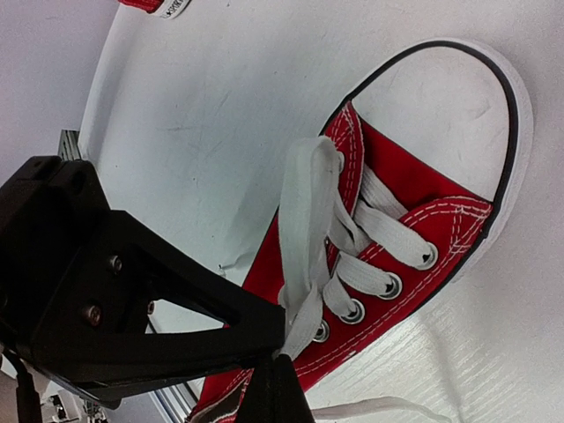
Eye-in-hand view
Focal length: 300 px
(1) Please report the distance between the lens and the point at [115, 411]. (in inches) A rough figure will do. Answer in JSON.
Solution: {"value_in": 19}
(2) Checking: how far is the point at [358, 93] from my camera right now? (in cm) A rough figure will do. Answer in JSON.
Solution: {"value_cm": 11}
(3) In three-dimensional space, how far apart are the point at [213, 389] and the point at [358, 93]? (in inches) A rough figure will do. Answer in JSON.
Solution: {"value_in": 7}
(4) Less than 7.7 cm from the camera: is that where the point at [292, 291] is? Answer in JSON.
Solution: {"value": false}
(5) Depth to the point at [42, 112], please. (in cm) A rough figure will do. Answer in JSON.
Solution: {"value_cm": 44}
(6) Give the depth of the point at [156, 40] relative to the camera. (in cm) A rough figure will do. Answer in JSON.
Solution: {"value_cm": 29}
